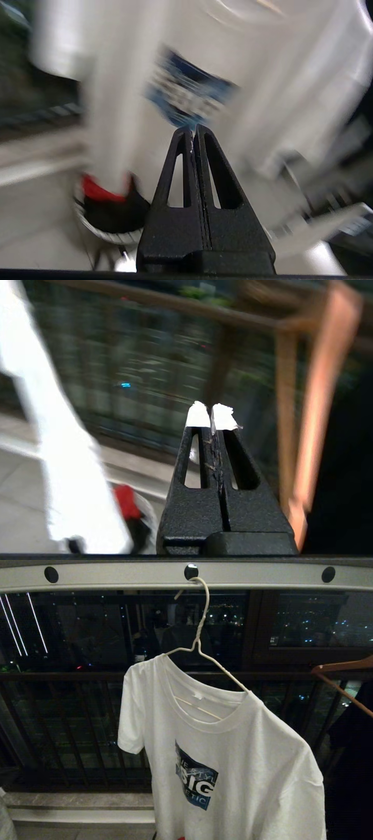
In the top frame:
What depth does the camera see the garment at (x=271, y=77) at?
approx. 40.6 cm
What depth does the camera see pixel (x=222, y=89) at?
approx. 43.8 cm
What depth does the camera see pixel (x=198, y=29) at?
approx. 37.5 cm
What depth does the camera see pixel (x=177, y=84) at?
approx. 45.0 cm
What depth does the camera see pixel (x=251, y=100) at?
approx. 44.2 cm
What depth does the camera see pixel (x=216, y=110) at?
approx. 46.7 cm
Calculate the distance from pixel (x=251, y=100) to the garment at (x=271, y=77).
approx. 5.1 cm
